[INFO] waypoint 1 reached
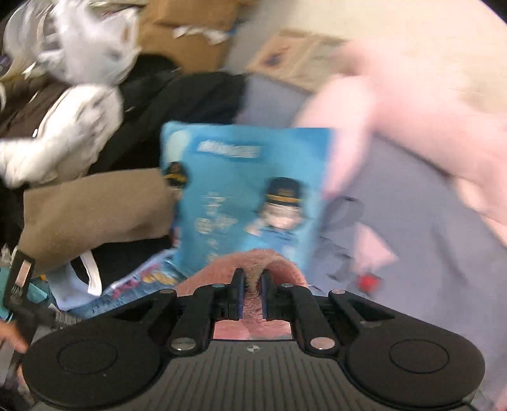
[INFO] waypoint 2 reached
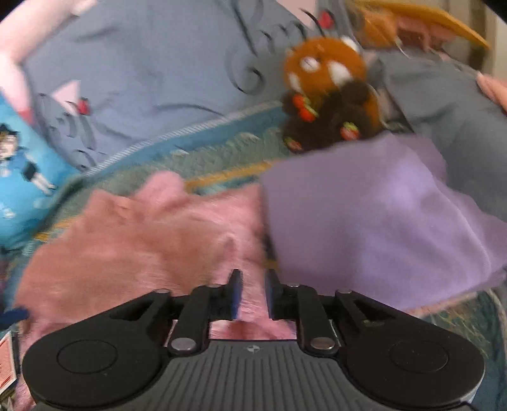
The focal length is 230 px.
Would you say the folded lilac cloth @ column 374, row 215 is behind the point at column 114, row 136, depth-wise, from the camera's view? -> No.
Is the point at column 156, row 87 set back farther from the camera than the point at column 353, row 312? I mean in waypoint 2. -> Yes.
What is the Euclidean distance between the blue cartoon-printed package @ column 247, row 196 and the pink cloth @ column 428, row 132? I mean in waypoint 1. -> 41.8 cm.
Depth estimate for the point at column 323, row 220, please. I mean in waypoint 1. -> 58.1 cm.
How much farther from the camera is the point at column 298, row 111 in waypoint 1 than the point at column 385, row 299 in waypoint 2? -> 48.8 cm.
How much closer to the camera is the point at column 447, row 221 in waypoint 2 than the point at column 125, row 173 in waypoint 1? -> 28.0 cm.
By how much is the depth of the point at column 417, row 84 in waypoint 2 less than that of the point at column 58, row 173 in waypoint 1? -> 14.2 cm.
